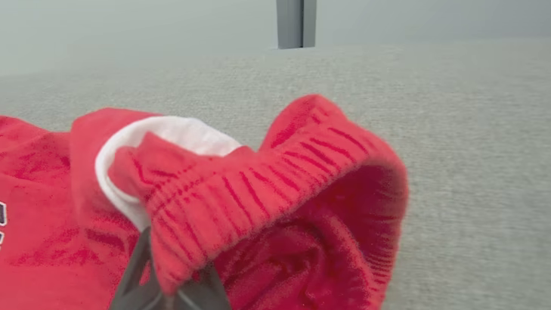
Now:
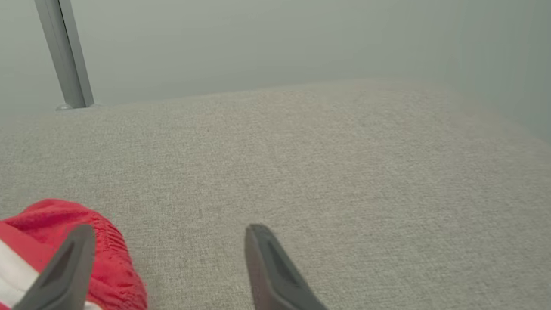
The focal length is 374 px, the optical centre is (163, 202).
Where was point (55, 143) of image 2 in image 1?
[337, 85]
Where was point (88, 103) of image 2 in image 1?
[307, 45]
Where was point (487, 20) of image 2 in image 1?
out of view
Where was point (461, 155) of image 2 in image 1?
out of view
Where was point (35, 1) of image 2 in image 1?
out of view
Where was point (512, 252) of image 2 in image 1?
out of view
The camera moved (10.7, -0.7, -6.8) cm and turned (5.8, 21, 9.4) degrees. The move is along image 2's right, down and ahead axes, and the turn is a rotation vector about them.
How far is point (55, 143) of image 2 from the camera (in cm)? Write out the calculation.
Match in image 1: (337, 85)
Lens distortion: small
With the camera's turn undone = (337, 85) rotated by (-5.8, -21, -9.4) degrees = (171, 120)
Shift in x = 171 - 55 = 116 px
Pixels from centre = 171 - 163 = 8 px
Depth = (focal length * move right - pixels from centre * move ahead) / shift = (374 * 10.7 - 8 * (-6.8)) / 116 = (4001.8 - (-54.4)) / 116 = 4056.2 / 116 = 35.0 cm
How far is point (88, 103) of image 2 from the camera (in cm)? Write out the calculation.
Match in image 1: (307, 45)
Lens distortion: small
With the camera's turn undone = (307, 45) rotated by (-5.8, -21, -9.4) degrees = (140, 87)
Shift in x = 140 - 88 = 52 px
Pixels from centre = 140 - 163 = -23 px
Depth = (focal length * move right - pixels from centre * move ahead) / shift = (374 * 10.7 - (-23) * (-6.8)) / 52 = (4001.8 - 156.4) / 52 = 3845.4 / 52 = 74.0 cm
